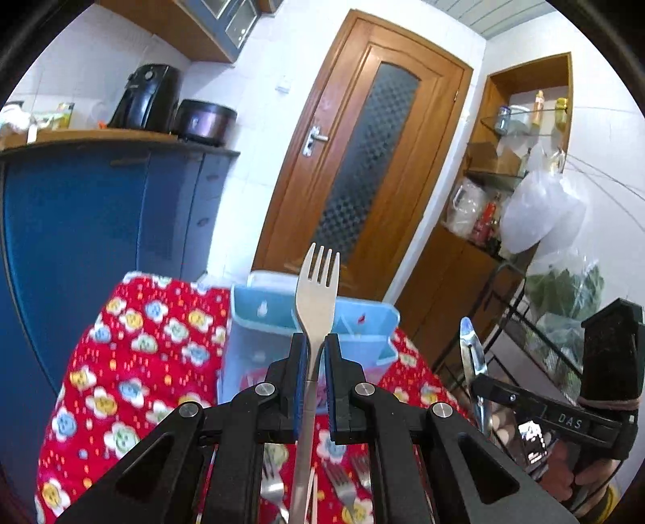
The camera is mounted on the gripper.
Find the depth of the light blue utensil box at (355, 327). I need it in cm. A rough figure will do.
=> 30 centimetres
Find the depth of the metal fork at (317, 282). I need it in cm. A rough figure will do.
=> 15 centimetres
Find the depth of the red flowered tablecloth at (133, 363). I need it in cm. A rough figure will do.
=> 23 centimetres
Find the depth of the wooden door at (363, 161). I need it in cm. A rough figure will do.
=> 128 centimetres
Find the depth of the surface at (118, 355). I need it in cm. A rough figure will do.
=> 22 centimetres
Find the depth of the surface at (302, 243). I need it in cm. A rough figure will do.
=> 147 centimetres
